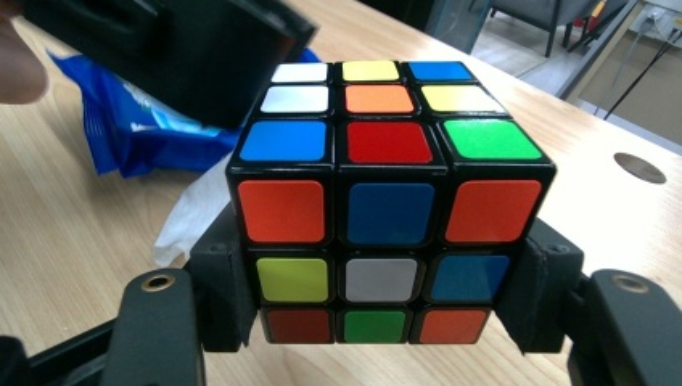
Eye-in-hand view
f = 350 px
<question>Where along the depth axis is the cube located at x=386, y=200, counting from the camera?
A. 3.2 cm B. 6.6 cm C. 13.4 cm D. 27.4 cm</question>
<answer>B</answer>
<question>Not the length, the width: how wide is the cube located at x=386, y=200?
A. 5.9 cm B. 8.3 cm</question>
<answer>A</answer>
